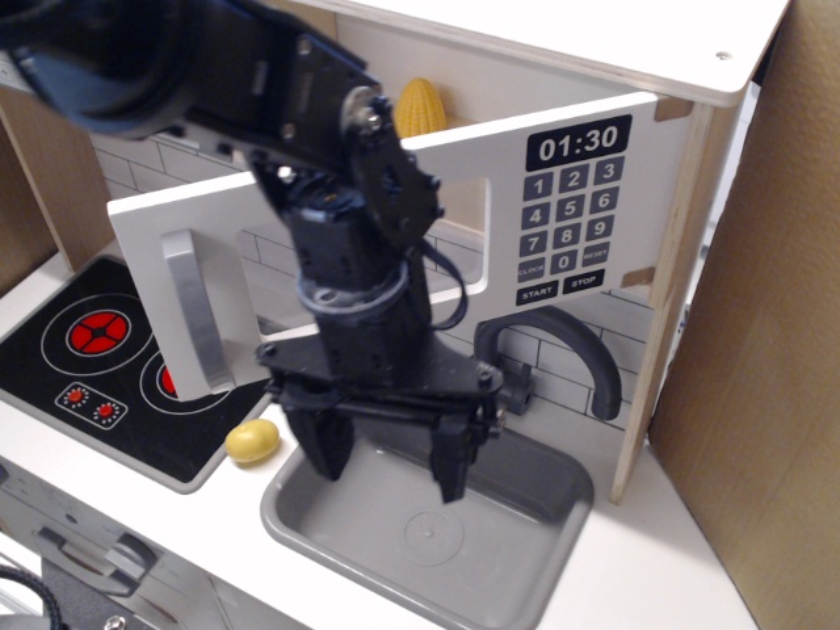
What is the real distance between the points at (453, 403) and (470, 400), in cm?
0.7
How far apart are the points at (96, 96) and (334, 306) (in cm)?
12.5
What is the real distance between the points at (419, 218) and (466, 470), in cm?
10.8
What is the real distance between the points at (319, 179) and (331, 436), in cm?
12.5
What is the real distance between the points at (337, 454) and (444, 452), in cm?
6.4
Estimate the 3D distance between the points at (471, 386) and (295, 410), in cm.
7.6
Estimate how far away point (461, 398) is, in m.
0.309
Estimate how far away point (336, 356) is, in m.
0.299
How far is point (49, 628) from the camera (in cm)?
25.5
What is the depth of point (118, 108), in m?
0.163
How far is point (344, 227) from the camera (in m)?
0.253
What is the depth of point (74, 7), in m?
0.145
